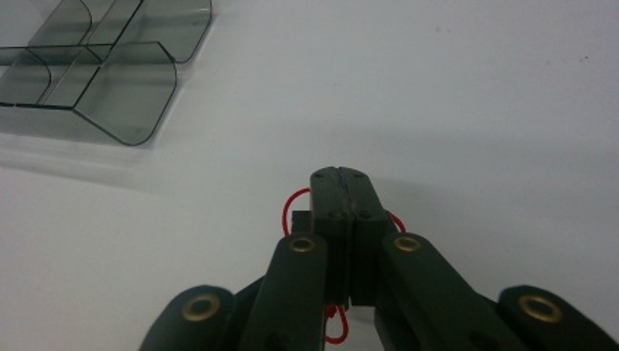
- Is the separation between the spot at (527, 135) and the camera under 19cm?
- Yep.
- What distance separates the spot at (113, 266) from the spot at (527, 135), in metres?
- The distance is about 0.194m.
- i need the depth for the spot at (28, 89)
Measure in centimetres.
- About 22.8cm from the camera.
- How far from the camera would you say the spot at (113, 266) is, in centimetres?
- That's 15.2cm.
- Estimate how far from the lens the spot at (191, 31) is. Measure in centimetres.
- Around 21.7cm.
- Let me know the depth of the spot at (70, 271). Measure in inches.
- Around 6.2in.
